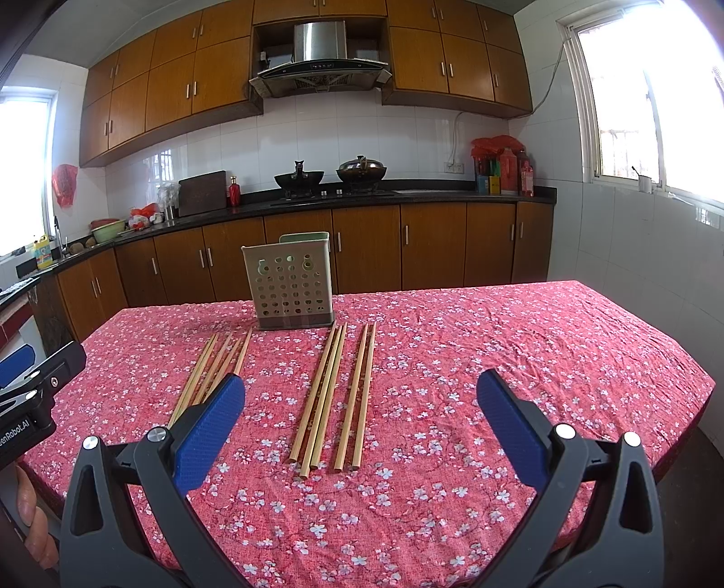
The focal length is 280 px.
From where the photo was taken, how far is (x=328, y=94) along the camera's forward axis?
1.675 m

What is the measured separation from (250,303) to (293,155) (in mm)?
1656

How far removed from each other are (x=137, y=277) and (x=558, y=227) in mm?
2926

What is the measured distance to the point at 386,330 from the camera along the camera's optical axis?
17.15 inches

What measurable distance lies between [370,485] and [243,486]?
4.35 inches

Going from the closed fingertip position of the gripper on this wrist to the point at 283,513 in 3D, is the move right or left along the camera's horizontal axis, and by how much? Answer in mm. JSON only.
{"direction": "left", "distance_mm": 62}

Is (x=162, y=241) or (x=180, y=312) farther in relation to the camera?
(x=162, y=241)

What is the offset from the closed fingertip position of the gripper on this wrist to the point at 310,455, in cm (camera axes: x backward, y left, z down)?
(-8.8, 4.7, 10.7)

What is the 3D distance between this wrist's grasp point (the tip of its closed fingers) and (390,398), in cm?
18.3

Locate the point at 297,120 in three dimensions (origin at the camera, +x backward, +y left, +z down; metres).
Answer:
(-1.726, 0.469, -1.271)

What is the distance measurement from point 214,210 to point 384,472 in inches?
82.41

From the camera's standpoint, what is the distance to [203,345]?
40.3 cm

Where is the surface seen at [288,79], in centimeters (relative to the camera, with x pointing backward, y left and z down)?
(-133.3, 46.0, -135.3)

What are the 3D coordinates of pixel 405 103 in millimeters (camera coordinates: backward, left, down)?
(-1705, -323, -1408)

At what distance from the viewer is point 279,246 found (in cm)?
39.1

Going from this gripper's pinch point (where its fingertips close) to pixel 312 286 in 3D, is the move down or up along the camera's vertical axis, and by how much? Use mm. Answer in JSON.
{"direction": "up", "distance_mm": 48}

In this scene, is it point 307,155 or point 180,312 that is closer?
point 180,312

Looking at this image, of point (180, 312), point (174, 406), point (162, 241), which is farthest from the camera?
point (162, 241)

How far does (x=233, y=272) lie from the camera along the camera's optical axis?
1511 mm

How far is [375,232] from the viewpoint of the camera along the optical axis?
5.038ft

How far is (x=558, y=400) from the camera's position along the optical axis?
0.802ft

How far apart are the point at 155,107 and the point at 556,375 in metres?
2.350

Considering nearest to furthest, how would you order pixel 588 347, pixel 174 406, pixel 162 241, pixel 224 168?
1. pixel 174 406
2. pixel 588 347
3. pixel 162 241
4. pixel 224 168

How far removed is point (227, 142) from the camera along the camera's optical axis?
1706 mm

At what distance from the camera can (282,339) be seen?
1.382ft

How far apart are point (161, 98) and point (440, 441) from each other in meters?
2.273

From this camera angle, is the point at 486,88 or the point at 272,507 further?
the point at 486,88
